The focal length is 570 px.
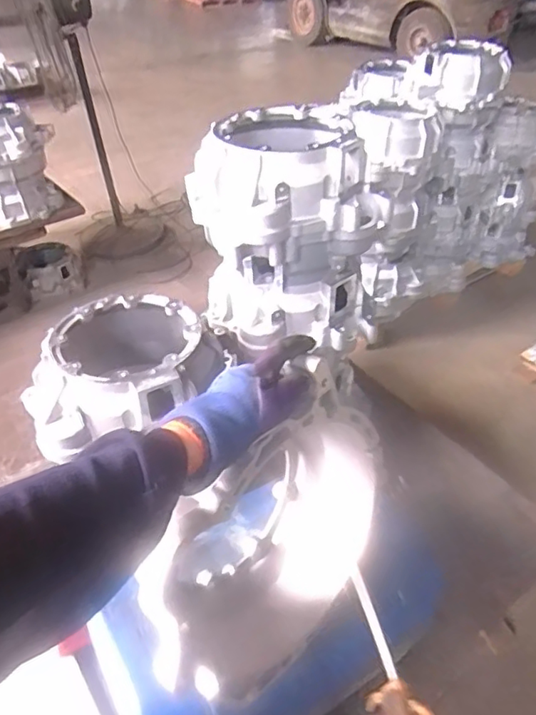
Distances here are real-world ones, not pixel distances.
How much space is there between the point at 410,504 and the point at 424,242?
1294mm

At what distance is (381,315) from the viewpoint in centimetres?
214.7

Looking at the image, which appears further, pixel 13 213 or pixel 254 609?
pixel 13 213

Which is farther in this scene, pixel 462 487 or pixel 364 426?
pixel 462 487

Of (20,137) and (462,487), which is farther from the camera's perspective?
(20,137)

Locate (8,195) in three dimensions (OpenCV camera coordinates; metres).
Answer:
(-0.989, -0.616, 2.171)

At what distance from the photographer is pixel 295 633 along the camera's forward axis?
69.4cm

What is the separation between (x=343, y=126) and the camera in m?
1.008

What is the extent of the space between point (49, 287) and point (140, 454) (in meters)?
2.220

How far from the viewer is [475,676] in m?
1.298

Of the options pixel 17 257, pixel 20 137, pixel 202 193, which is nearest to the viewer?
pixel 202 193

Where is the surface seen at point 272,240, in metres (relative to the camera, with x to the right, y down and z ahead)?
(0.008, -0.193, 0.934)

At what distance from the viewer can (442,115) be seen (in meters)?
1.818

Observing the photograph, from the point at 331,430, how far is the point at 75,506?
1.329 feet

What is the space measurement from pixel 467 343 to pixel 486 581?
1306 millimetres

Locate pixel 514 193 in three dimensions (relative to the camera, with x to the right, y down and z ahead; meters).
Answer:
(0.967, -0.645, 2.234)

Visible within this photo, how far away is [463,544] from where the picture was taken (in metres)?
1.062

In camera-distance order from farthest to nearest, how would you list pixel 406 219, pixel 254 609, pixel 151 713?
pixel 406 219
pixel 254 609
pixel 151 713

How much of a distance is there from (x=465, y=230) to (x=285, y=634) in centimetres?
179.5

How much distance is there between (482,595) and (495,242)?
1.757 metres

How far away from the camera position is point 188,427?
0.465 meters

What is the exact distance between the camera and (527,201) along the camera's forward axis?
2.288 metres

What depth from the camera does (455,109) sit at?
1817mm
